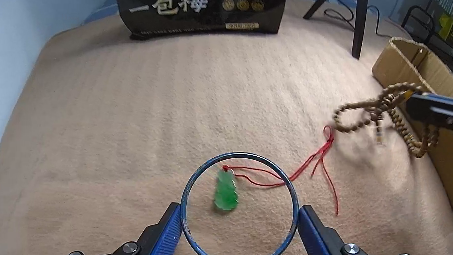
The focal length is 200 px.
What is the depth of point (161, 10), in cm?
21.5
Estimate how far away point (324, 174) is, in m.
0.157
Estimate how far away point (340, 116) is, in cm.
18.7
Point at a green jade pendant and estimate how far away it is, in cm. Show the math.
Location: (226, 193)
Edges: (226, 171), (226, 210)
Size in the image = 210 - 171 = 39 px
Physical size ~ 2.9 cm
Depth = focal length * physical size / size in the image = 200 * 2.9 / 39 = 14.9 cm
